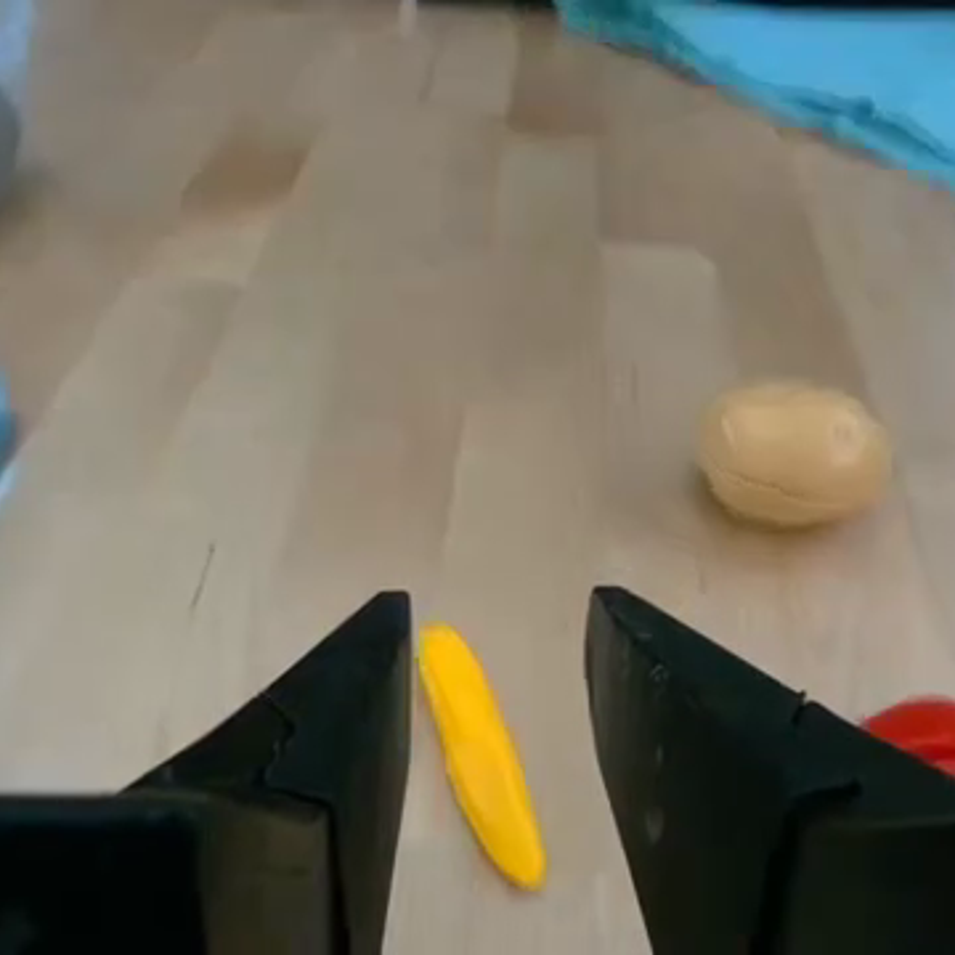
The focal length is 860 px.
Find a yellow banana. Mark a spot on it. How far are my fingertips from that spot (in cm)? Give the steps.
Where the fingertips would meet: pixel (485, 636), depth: about 11.0 cm
Yellow banana: pixel (484, 765), depth: about 20.2 cm
Forward = object depth - fingertip depth = 20.2 - 11.0 = 9.2 cm
Right of the fingertips: about 0.8 cm
Down from the fingertips: about 4.7 cm
Distance = sqrt(forward^2 + right^2 + down^2) = sqrt(9.2^2 + 0.8^2 + 4.7^2) = 10.4 cm
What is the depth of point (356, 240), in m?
0.368
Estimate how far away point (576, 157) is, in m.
0.426
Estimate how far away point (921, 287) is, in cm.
35.4
